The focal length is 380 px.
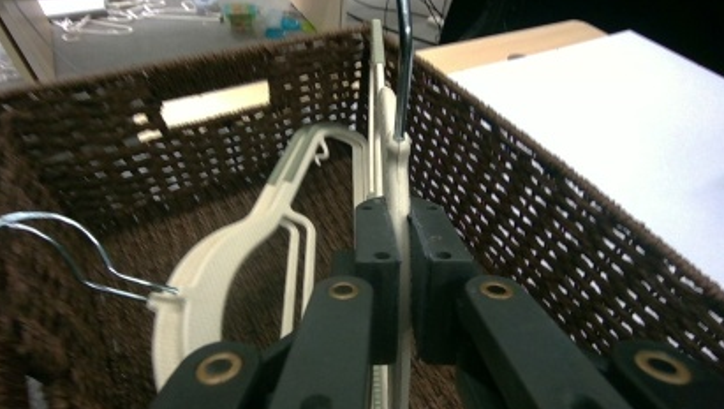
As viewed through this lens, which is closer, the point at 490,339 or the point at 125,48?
the point at 490,339

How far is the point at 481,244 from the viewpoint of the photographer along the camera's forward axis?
29.3 cm

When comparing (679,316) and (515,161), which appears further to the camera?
(515,161)

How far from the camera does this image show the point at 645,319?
0.20m

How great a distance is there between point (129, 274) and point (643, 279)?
1.046 ft

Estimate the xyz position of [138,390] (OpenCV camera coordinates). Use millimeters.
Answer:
(-132, 110, 225)

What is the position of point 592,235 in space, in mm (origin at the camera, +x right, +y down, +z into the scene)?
(127, 17, 208)

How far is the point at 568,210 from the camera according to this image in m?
0.22

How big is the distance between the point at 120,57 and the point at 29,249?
5.982 feet

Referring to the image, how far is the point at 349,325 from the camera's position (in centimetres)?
6.2

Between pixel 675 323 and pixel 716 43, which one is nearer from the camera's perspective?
pixel 675 323

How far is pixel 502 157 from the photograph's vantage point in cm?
24.3

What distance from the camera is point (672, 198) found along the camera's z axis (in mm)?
391

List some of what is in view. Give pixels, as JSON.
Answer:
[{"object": "silver wire hook", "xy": [404, 76]}]

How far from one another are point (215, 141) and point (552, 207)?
0.815 feet

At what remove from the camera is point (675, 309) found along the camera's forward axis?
7.20 inches

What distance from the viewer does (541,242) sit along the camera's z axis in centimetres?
24.2

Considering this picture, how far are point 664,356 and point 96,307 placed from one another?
11.76 inches
